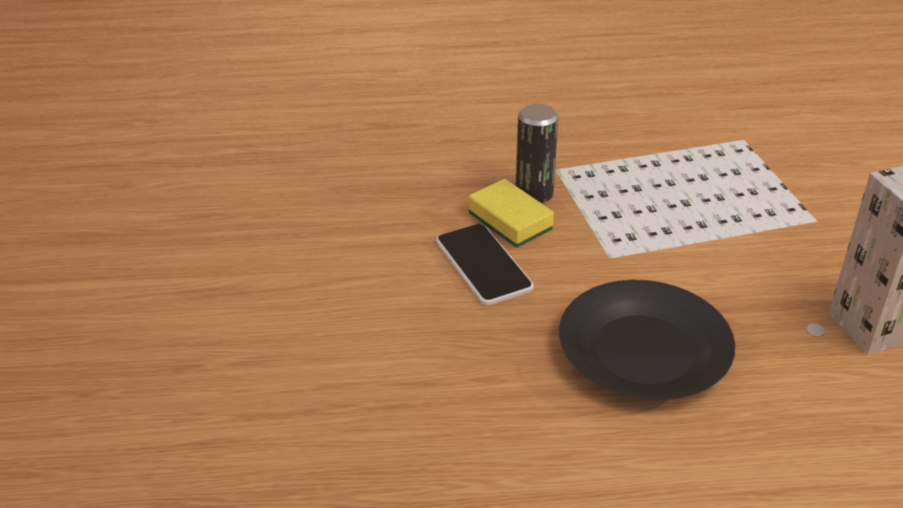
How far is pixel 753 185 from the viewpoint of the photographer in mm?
1447

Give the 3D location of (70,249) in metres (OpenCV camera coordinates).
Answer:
(-0.500, -0.006, 1.348)

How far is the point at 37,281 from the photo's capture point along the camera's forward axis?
1.299 meters

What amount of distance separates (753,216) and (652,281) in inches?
9.09

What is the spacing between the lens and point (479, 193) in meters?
1.386

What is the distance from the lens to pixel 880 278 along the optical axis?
1.131 meters

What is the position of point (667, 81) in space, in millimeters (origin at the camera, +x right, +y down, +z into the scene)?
(351, -281, 1678)

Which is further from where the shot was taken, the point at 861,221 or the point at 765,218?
the point at 765,218

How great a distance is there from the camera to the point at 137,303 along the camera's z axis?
1.263 metres

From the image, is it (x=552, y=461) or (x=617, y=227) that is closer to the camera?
(x=552, y=461)

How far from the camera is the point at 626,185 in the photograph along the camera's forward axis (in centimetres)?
144.8

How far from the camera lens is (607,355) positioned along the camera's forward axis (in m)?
1.180

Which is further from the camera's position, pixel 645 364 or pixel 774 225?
pixel 774 225

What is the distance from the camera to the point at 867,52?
174.8 cm

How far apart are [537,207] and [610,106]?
1.108 feet

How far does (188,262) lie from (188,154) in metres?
0.258

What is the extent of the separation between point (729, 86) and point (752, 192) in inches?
11.67
